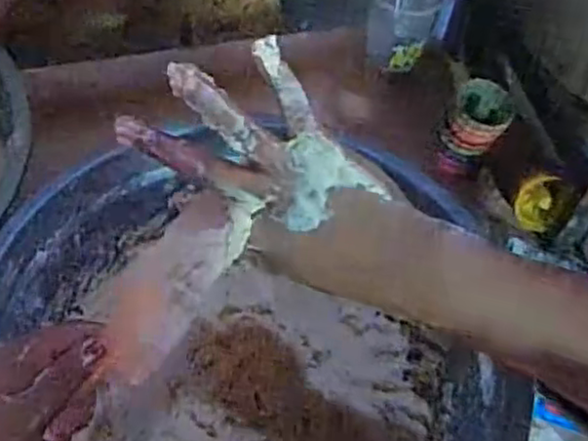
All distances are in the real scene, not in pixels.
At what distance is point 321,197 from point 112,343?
0.140 metres

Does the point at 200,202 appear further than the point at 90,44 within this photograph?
No

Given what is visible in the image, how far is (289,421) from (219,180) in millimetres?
259

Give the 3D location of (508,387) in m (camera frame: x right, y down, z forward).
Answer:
(0.155, 0.122, 0.497)

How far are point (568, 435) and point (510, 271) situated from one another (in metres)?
0.339

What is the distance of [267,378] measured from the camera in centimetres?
53.5

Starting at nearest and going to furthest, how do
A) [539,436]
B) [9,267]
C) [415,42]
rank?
[9,267], [539,436], [415,42]

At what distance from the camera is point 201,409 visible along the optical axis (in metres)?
0.519

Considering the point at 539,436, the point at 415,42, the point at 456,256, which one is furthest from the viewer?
the point at 415,42

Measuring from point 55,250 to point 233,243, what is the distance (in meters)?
0.267

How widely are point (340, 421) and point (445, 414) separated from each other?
90 mm

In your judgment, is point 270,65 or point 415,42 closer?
point 270,65

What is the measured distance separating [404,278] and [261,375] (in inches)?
7.87

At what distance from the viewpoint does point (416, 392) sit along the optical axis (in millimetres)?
638

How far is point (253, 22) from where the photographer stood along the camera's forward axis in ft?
3.184

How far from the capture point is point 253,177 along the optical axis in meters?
0.365

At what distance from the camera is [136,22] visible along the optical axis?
903 mm

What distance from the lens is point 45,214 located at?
1.790 ft

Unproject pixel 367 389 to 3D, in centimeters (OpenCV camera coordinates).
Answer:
(6.4, 15.0, 59.5)

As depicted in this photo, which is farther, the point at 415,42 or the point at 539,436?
the point at 415,42

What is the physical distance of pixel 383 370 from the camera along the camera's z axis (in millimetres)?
626

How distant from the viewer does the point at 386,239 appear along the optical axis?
372mm

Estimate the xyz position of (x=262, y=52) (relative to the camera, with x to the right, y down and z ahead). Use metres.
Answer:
(-0.016, -0.079, 0.333)
